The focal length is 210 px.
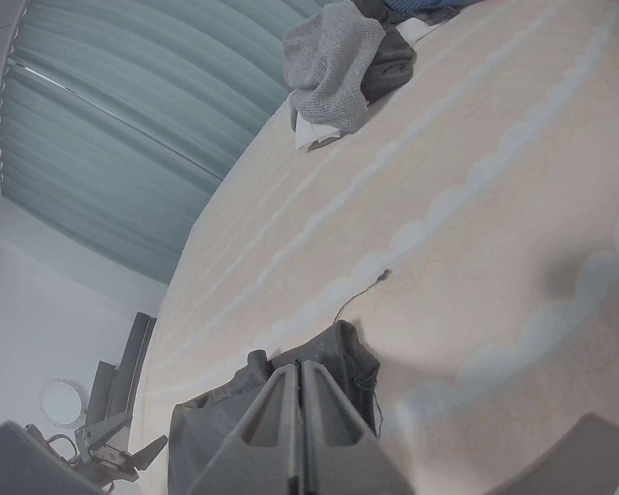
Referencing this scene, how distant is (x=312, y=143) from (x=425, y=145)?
6.49 inches

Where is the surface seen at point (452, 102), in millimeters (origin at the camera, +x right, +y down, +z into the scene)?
(112, -112, 126)

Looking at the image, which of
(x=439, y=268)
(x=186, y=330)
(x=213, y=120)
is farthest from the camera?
(x=213, y=120)

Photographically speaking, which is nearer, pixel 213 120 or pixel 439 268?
pixel 439 268

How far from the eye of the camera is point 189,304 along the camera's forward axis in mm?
433

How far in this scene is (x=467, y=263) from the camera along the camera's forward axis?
83 mm

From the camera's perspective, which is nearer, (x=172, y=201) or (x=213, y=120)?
(x=213, y=120)

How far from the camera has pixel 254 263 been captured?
25.2 centimetres

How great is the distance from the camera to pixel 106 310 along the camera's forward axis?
167.5 centimetres

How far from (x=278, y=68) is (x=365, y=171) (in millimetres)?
1332

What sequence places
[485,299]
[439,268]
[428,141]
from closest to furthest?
[485,299], [439,268], [428,141]

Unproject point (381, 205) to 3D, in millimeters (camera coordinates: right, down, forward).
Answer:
(49, -29, 140)

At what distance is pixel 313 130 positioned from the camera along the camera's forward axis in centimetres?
24.3

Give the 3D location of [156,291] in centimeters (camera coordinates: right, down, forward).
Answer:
(-179.5, 50.5, 205.4)

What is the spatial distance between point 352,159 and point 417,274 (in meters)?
0.13

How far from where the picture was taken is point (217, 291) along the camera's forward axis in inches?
12.37

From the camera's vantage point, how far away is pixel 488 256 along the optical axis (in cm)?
7.7

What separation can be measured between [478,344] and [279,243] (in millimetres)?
193

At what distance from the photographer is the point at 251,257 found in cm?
26.7

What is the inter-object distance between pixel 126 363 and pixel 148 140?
2.01m

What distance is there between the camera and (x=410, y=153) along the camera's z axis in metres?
0.14

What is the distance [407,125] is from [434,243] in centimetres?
11.6

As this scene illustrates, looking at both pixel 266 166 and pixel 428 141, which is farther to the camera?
pixel 266 166
